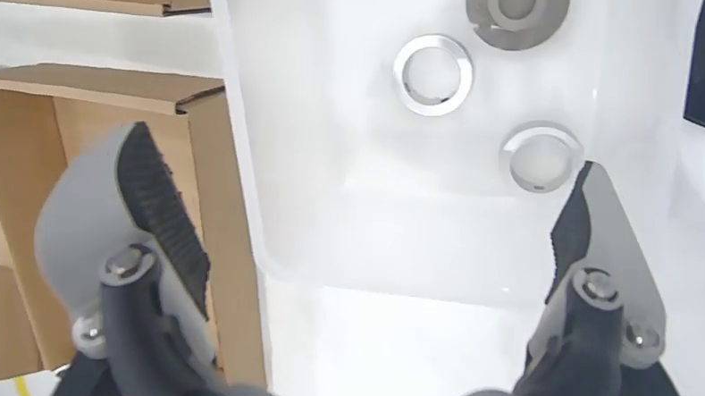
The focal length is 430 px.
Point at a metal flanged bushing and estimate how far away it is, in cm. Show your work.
Position in the image: (421, 103)
Endpoints: (433, 34), (433, 115)
Size in the image = 115 − 34 = 81 px
Real size ≈ 5.0 cm
Depth = focal length × real size ÷ size in the image = 430 × 5.0 ÷ 81 = 26.5 cm
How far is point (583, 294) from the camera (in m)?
0.078
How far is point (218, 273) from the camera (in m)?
0.314
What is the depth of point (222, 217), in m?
0.309
